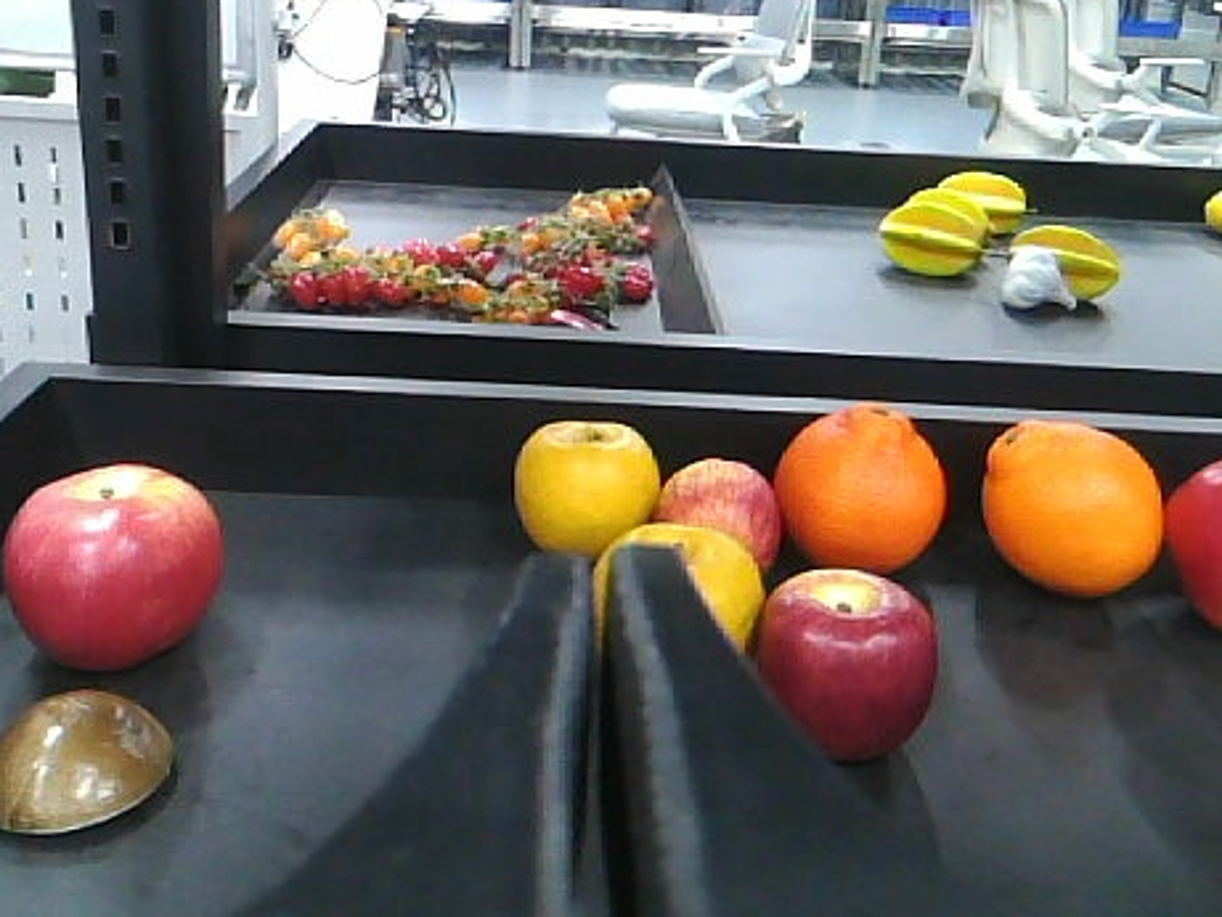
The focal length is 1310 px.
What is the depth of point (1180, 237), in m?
1.49
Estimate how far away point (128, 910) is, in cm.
46.1
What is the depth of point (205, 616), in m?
0.64
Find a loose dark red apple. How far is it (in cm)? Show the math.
Location: (849, 658)
Opposite edges: (846, 571), (846, 761)
Size in pixels = 761 - 571 = 190 px
Real size: about 8.0 cm
Depth = focal length * real size / size in pixels = 1310 * 8.0 / 190 = 55.2 cm
